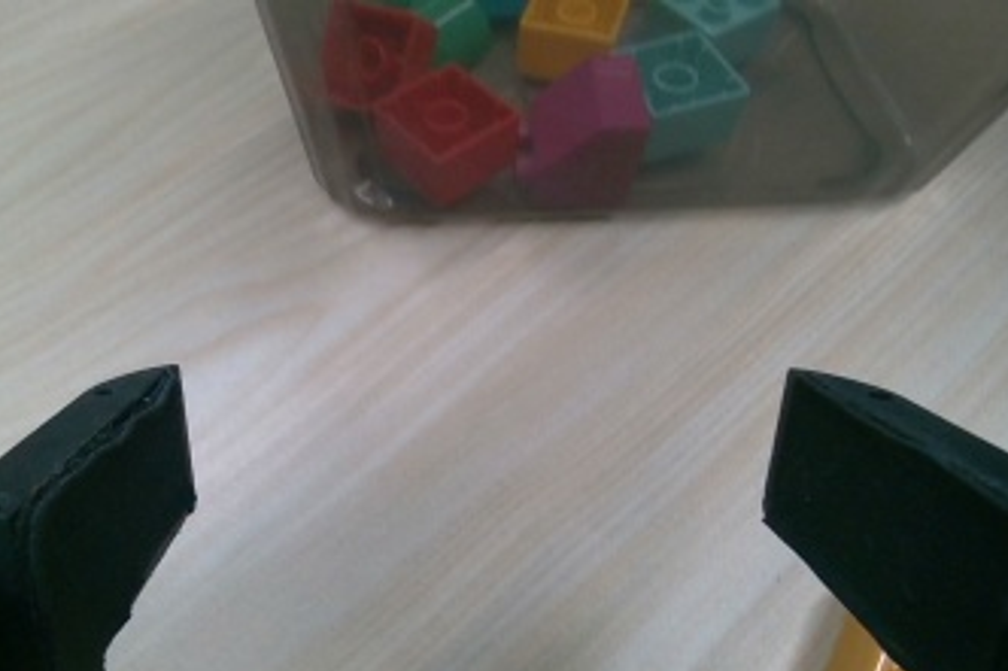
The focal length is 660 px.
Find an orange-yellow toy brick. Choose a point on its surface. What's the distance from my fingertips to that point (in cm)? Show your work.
Where the fingertips would meet: at (475, 408), depth ≈ 11.4 cm
Orange-yellow toy brick: at (572, 37), depth ≈ 14.8 cm
Ahead = object depth − fingertip depth = 14.8 − 11.4 = 3.4 cm
Right of the fingertips ≈ 2.5 cm
Down from the fingertips ≈ -8.1 cm
Distance = √(ahead² + right² + down²) = √(3.4² + 2.5² + (-8.1)²) = 9.1 cm
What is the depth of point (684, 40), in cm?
14.8
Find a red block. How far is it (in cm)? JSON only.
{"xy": [447, 126], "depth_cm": 17.2}
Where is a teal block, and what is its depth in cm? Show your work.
Position in the image: (693, 83)
Edge pixels: (647, 99), (746, 87)
Span in the image = √((746 − 647)² + (99 − 87)²) = 100 px
Physical span ≈ 2.4 cm
Distance = focal length × physical span ÷ span in the image = 660 × 2.4 ÷ 100 = 15.8 cm
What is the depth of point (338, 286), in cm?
19.9
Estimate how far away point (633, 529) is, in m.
0.158
